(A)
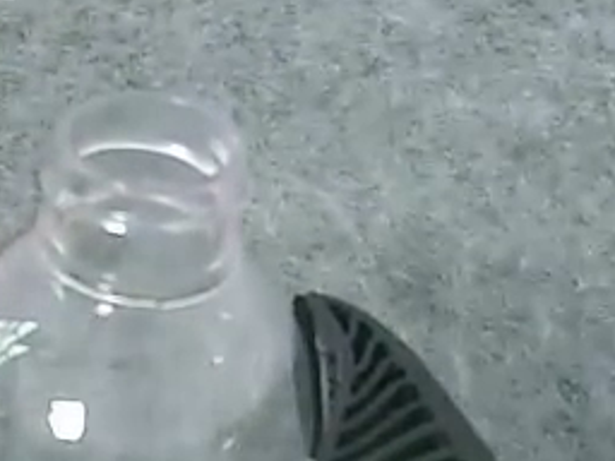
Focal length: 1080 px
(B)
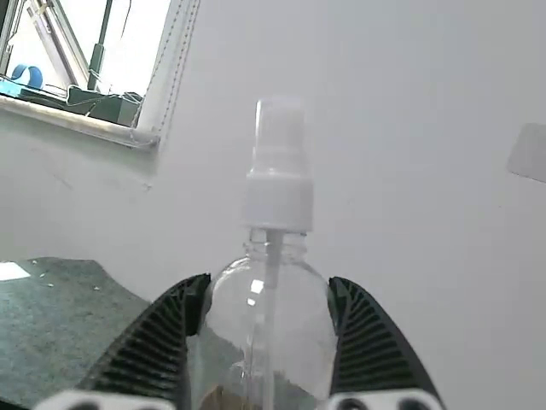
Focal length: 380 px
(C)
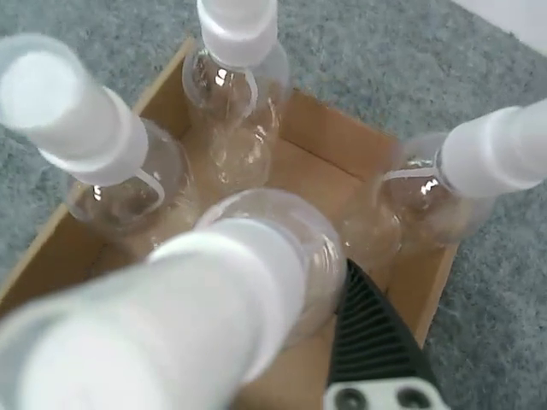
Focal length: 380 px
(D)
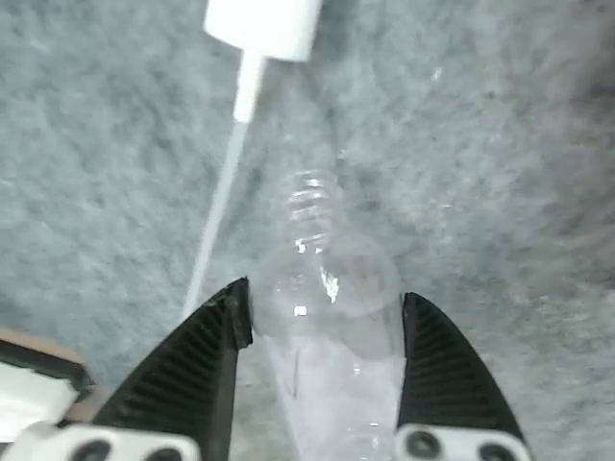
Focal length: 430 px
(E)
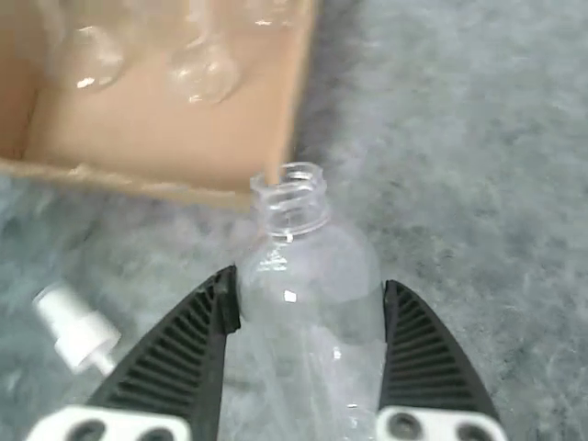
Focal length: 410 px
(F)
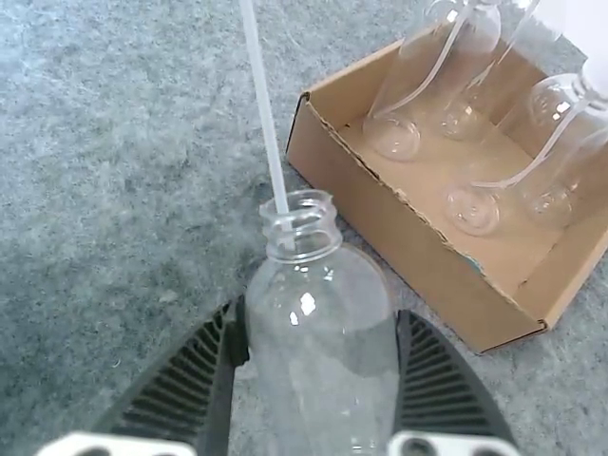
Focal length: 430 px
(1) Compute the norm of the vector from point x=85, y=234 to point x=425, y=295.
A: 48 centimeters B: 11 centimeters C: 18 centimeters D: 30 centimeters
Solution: C
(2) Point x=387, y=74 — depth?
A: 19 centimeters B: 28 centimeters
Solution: B
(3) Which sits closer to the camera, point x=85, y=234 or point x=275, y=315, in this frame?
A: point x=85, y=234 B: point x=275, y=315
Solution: B
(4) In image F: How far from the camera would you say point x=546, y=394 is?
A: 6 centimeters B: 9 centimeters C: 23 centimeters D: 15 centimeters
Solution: C
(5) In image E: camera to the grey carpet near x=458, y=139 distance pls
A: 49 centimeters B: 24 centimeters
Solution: B
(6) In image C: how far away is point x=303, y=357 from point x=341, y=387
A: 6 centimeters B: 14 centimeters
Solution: B
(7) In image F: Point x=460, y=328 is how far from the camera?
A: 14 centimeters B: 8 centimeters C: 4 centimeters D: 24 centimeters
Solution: D
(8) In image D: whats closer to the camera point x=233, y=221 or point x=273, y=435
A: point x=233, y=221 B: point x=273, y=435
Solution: A
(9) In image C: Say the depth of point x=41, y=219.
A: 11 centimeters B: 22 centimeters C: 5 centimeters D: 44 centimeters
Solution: B
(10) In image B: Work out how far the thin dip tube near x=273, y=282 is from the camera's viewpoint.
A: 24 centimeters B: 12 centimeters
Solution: B
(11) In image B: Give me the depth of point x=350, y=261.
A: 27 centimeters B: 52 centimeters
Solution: B
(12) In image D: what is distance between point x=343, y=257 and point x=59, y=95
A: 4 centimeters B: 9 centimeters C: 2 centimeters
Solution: B
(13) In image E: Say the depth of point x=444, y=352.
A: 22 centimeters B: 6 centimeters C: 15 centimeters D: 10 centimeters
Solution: D
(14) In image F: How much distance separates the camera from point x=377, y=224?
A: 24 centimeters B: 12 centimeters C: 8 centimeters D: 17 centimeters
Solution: A
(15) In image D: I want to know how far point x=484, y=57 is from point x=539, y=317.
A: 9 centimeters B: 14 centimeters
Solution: A
